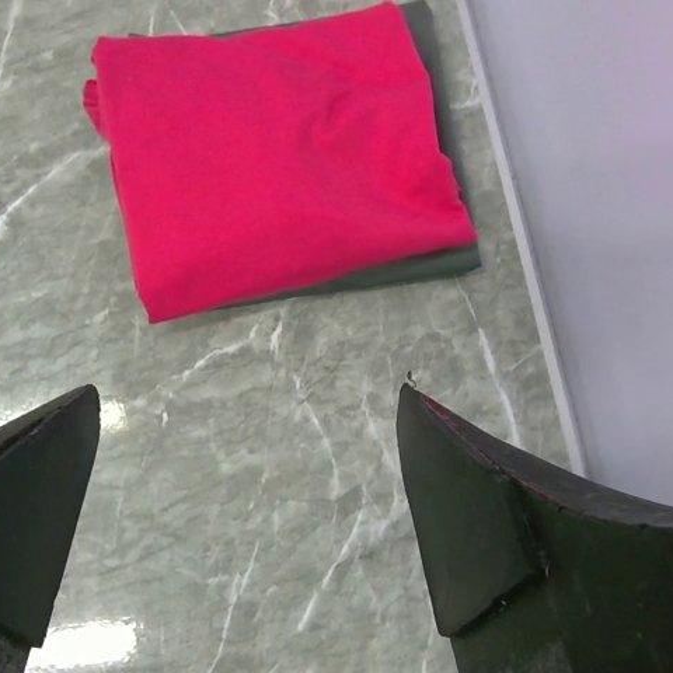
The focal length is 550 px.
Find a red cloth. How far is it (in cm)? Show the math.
Position in the image: (279, 164)
Endpoints: (117, 184), (433, 102)
Apparent size = √((433 − 117)² + (184 − 102)²) = 326 px
Physical size ≈ 21.1 cm
Depth = focal length × physical size / apparent size = 550 × 21.1 / 326 = 35.6 cm
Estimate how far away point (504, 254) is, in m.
0.39
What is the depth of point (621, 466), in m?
0.33
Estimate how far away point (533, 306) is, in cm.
38.0
